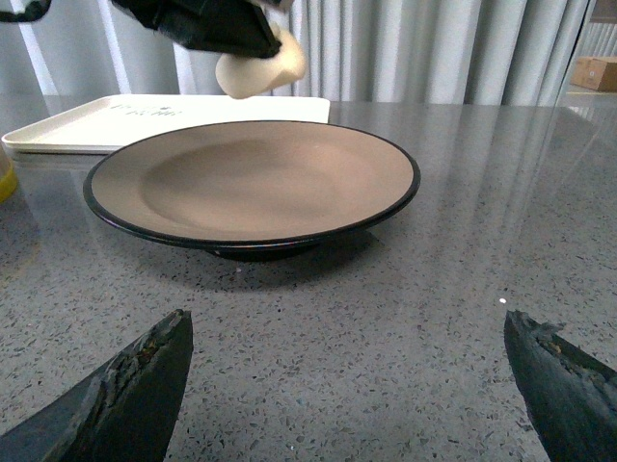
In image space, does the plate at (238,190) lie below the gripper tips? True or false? false
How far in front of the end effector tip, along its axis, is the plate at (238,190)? 8.2 in
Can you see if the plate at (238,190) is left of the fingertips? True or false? true
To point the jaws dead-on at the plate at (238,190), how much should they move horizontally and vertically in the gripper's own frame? left by 2.5 in, down by 2.1 in
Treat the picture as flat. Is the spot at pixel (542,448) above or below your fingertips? below
